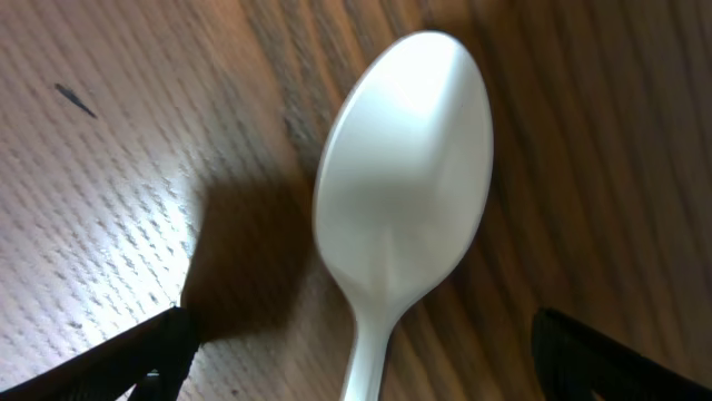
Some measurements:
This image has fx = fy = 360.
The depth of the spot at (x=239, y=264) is 9.5 centimeters.
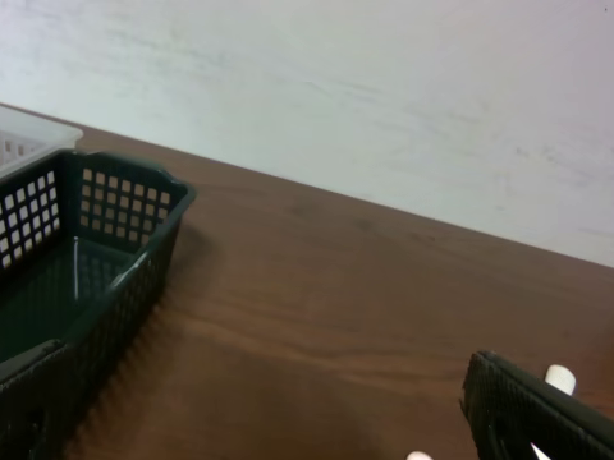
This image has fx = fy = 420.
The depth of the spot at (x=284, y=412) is 28.5 centimeters.
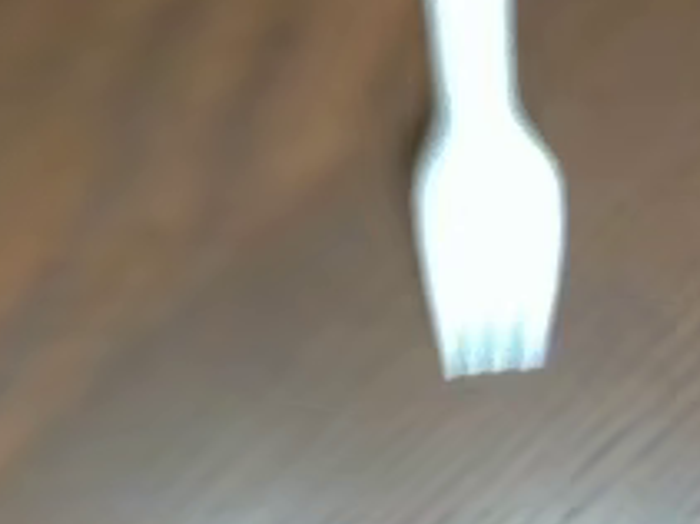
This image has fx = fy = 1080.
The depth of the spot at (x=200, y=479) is 23.3 centimeters.
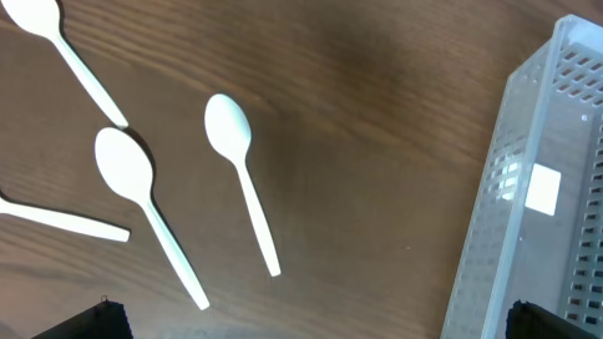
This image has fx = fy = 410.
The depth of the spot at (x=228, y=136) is 36.0 centimeters.
